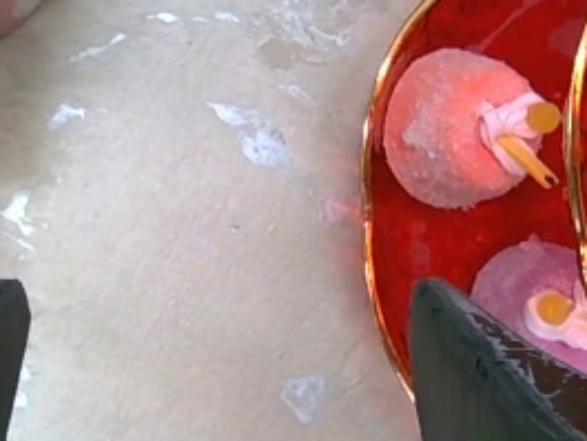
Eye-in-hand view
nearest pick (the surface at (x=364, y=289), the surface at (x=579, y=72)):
the surface at (x=579, y=72)
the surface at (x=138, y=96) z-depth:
31 centimetres
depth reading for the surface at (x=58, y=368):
31 centimetres
